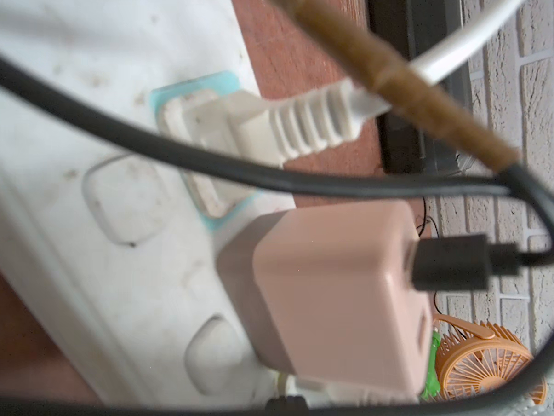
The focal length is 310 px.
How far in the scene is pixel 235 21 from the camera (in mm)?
97

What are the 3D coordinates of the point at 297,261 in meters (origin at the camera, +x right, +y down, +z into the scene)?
(0.005, 0.011, 0.069)

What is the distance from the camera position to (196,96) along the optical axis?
75 millimetres

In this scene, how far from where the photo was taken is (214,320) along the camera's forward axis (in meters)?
0.079

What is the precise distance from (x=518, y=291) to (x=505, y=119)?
0.311 meters

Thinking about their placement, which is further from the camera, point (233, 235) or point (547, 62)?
point (547, 62)

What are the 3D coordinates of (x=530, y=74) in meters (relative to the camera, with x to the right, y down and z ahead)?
(0.433, -0.212, 0.526)

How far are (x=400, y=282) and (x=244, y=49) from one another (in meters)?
0.079

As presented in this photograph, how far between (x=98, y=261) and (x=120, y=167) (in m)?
0.018

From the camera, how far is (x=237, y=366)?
3.31 inches

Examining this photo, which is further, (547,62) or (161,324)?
(547,62)

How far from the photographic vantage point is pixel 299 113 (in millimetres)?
60

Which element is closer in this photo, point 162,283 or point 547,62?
point 162,283

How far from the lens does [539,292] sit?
1.854 ft

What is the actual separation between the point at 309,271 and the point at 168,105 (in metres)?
0.048

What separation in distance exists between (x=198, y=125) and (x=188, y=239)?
0.081 ft

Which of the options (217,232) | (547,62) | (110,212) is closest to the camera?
(110,212)

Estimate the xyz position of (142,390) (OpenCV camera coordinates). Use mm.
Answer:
(-29, 37, 66)

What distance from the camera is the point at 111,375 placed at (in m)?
0.067

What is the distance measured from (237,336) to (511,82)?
668 millimetres

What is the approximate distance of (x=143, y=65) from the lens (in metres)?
0.072

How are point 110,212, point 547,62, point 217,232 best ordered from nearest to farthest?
point 110,212 < point 217,232 < point 547,62

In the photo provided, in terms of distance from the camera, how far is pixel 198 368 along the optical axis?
0.074m
